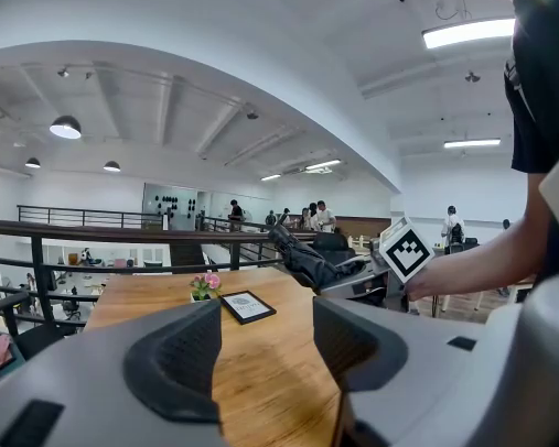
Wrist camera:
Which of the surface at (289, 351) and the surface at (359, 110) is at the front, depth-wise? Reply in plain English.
Between the surface at (289, 351) and the surface at (359, 110), the one closer to the camera is the surface at (289, 351).
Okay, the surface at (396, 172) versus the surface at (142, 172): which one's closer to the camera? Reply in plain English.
Of the surface at (396, 172) and the surface at (142, 172), the lower depth value goes to the surface at (396, 172).
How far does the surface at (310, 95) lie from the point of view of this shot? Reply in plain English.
The camera sees the surface at (310, 95) at a depth of 150cm.
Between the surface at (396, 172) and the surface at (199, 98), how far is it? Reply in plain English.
The distance separating the surface at (199, 98) and the surface at (396, 172) is roughly 494cm.
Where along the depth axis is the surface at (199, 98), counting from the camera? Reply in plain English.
Seen from the camera, the surface at (199, 98) lies at a depth of 288cm.
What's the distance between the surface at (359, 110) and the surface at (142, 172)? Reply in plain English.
The segment joining the surface at (359, 110) and the surface at (142, 172) has a length of 640cm.
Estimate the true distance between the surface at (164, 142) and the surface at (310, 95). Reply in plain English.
The direct distance between the surface at (164, 142) and the surface at (310, 95) works out to 550cm.
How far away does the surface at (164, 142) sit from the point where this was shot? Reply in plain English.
In camera coordinates, the surface at (164, 142) has a depth of 463cm.
